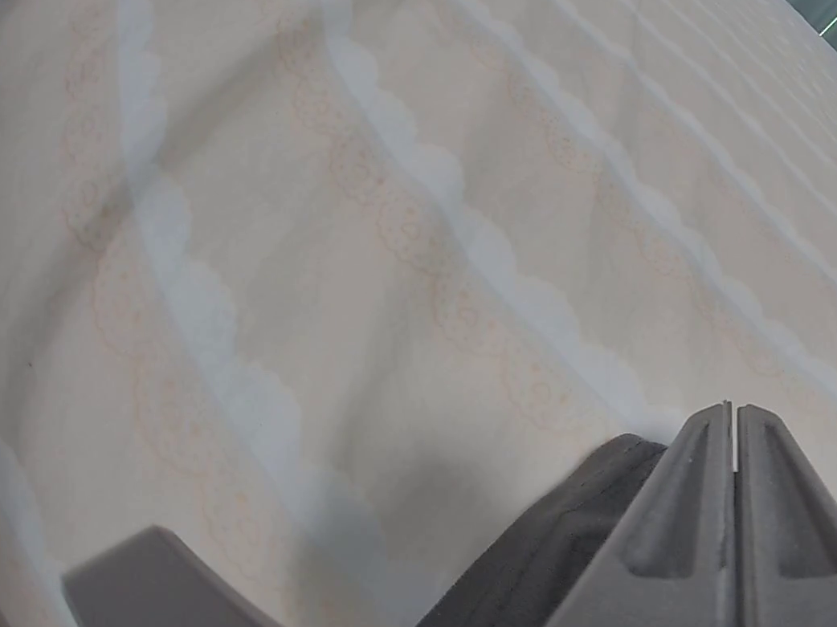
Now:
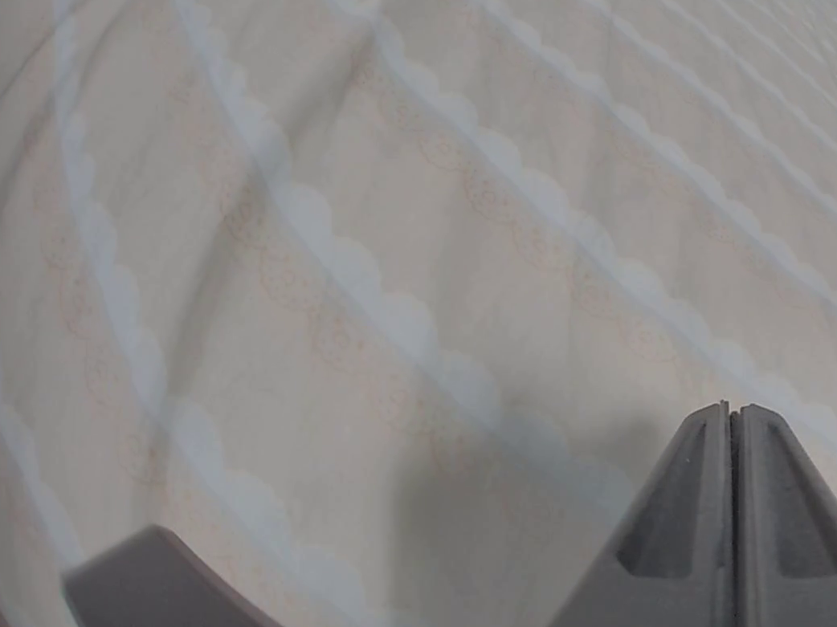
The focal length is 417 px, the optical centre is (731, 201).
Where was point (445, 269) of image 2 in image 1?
[479, 142]
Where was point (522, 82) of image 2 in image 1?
[562, 33]
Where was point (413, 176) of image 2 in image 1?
[460, 67]
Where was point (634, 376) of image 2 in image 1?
[650, 283]
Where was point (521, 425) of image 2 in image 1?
[532, 297]
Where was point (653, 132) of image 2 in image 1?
[672, 102]
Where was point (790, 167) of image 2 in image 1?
[789, 163]
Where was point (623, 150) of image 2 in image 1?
[646, 106]
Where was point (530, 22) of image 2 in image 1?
out of view
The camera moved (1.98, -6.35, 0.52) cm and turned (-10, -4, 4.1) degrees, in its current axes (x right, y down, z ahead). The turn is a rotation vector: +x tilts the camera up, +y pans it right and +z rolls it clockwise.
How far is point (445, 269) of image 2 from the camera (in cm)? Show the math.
In image 1: (479, 142)
Lens distortion: too large to triangulate
Depth by eye: about 13.2 cm
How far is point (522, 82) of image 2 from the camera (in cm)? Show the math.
In image 1: (562, 33)
Lens distortion: too large to triangulate
Depth by eye: about 19.9 cm
